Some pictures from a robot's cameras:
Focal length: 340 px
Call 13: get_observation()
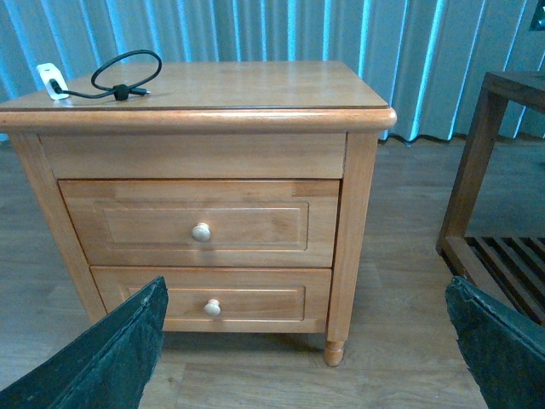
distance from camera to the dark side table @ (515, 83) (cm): 62.1
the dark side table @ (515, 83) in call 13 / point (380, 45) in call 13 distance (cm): 94.4
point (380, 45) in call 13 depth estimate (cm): 144.0
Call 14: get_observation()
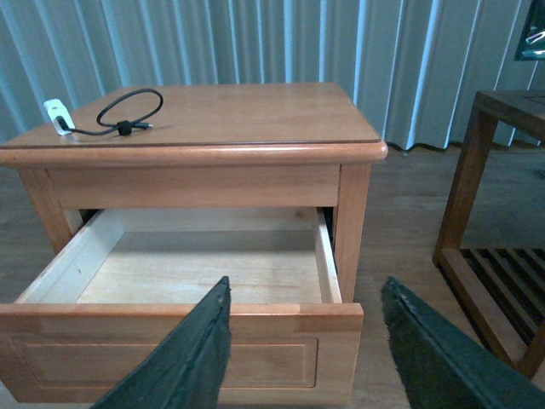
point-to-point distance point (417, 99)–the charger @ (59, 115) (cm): 146.3
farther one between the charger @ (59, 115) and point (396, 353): charger @ (59, 115)
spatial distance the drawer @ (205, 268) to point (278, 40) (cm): 126.2
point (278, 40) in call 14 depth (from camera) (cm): 145.6
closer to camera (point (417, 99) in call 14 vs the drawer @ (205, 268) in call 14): drawer @ (205, 268) in call 14
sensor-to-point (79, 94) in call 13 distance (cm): 42.4
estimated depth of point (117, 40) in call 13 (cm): 145.1
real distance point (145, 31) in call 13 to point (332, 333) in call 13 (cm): 145.1
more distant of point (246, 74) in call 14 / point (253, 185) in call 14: point (246, 74) in call 14
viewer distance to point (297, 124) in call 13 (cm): 38.5
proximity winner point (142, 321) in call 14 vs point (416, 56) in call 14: point (142, 321) in call 14
